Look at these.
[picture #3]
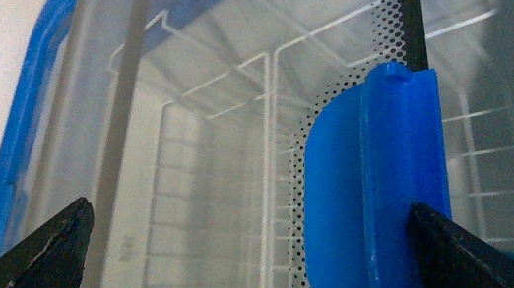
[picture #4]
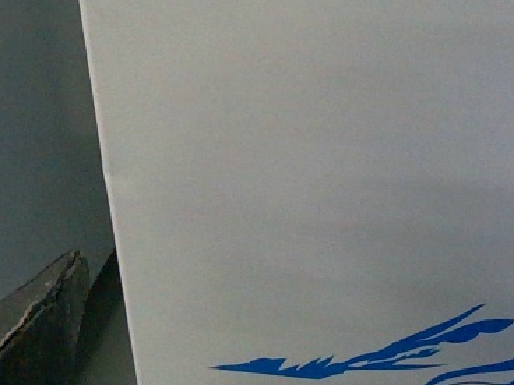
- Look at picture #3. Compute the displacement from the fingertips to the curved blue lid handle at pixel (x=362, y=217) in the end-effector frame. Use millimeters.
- Roughly 31 millimeters right, 3 millimeters down and 2 millimeters forward.
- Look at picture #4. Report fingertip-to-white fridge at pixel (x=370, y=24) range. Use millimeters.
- Around 80 millimeters to the white fridge at pixel (x=370, y=24).
